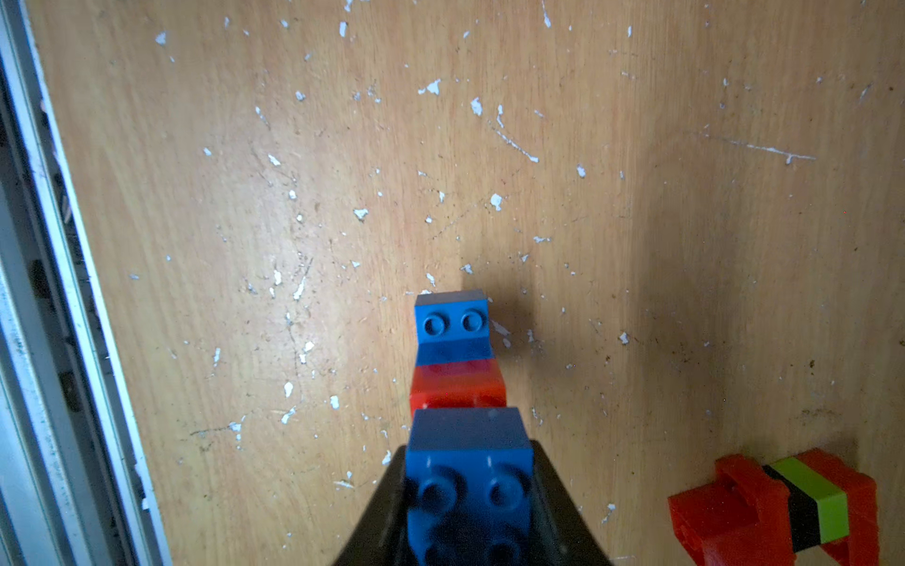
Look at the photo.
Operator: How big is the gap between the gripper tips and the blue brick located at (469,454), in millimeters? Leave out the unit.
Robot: 25
